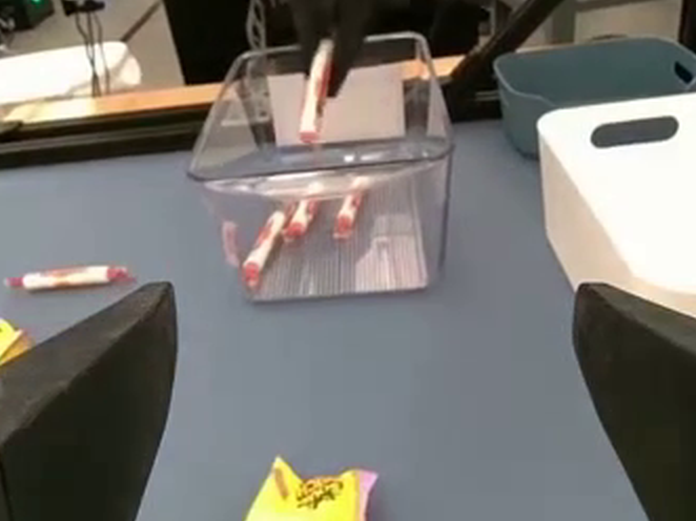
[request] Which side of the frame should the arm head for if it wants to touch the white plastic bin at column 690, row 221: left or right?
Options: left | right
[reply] right
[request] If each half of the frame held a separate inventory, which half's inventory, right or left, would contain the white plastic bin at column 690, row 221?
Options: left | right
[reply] right
